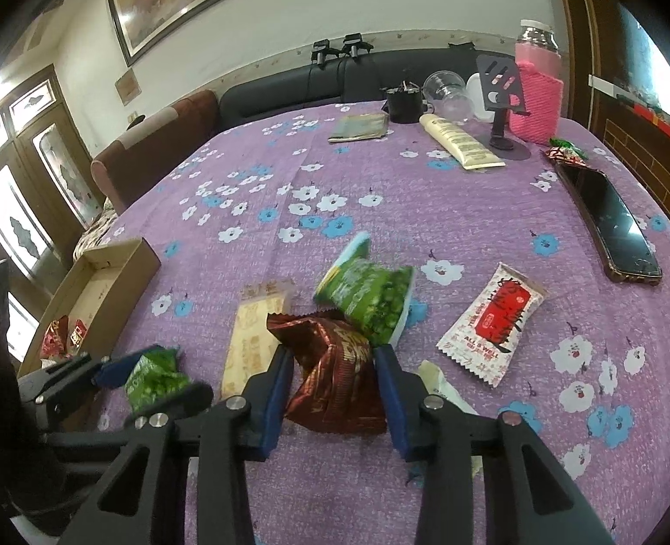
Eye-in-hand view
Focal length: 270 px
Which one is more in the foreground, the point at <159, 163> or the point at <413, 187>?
the point at <413, 187>
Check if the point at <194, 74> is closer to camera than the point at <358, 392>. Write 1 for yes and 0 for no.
0
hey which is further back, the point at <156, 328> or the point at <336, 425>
the point at <156, 328>
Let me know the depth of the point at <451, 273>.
roughly 6.3 inches
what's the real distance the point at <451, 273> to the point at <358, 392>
roughly 3.9 inches
